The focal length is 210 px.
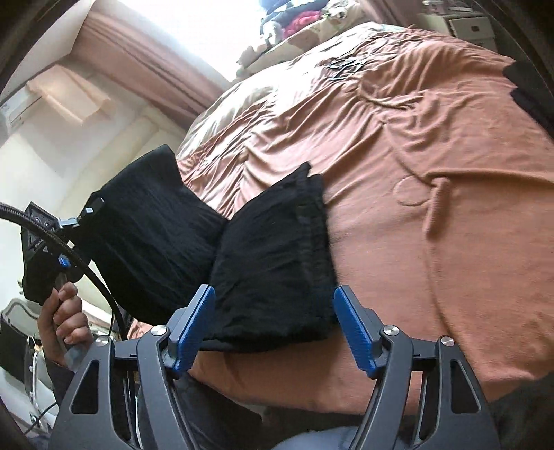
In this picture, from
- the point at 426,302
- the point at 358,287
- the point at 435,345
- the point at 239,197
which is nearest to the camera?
the point at 435,345

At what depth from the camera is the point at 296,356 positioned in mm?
204

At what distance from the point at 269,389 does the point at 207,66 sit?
2.041 meters

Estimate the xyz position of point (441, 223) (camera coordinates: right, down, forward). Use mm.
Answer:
(157, -10, 162)

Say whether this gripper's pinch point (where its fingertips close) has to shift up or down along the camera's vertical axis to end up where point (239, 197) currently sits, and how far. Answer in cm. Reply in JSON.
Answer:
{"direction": "up", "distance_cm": 11.9}

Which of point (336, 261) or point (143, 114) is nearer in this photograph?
point (336, 261)

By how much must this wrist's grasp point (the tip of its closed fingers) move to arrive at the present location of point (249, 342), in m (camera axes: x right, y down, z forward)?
(-0.027, 0.075, 0.076)

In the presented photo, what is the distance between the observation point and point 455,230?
14.9 cm

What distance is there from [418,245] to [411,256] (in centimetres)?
1.3

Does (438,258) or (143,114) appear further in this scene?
(143,114)

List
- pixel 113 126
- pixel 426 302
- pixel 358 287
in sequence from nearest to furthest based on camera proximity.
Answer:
pixel 426 302, pixel 358 287, pixel 113 126

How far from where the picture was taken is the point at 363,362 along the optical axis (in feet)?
0.229

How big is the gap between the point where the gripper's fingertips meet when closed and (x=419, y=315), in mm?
122

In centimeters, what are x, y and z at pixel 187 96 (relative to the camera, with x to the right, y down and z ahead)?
(-75.7, -119.6, 150.7)

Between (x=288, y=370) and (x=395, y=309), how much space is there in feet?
0.411

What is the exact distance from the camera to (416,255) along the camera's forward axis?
0.169 m

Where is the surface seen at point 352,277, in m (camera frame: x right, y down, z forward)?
(0.078, 0.043, 0.208)

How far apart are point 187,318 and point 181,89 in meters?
2.015

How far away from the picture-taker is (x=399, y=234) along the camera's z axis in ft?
0.629

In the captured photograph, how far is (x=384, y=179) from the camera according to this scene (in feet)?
0.769

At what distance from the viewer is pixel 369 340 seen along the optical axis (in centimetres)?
7.1

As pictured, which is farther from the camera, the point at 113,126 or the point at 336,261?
the point at 113,126

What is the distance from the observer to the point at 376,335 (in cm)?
7.2

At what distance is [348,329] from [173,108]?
2166 mm

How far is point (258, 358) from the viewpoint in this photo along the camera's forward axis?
0.231m

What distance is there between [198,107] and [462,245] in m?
2.043

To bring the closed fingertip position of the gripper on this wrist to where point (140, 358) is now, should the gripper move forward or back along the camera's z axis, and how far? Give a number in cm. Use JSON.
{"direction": "back", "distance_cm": 7.2}
